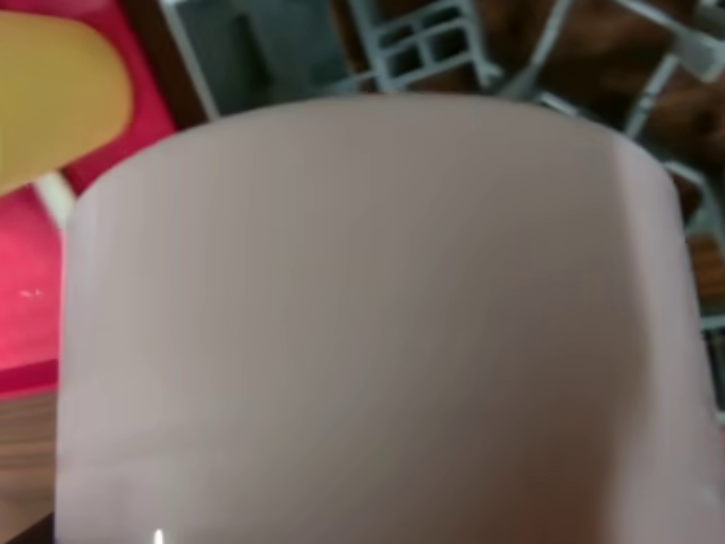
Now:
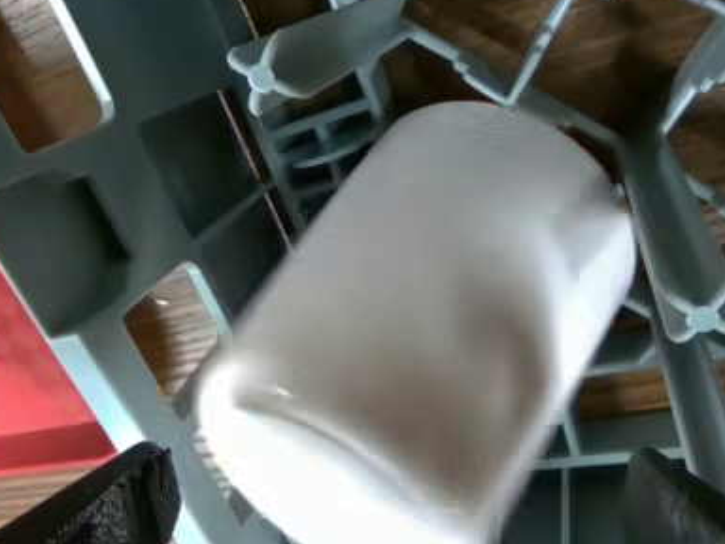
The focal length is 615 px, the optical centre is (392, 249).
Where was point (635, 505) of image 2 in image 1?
on the gripper
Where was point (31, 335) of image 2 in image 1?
hidden
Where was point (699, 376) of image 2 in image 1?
out of view
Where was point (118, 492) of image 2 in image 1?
on the gripper
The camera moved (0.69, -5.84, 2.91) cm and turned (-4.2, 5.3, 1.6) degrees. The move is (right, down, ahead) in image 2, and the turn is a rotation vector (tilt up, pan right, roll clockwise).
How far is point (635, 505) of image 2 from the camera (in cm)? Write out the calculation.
In image 1: it moves with the camera, so can't triangulate
Depth ≈ 9.0 cm
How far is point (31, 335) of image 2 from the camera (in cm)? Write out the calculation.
In image 1: hidden, so can't triangulate
Depth ≈ 26.7 cm
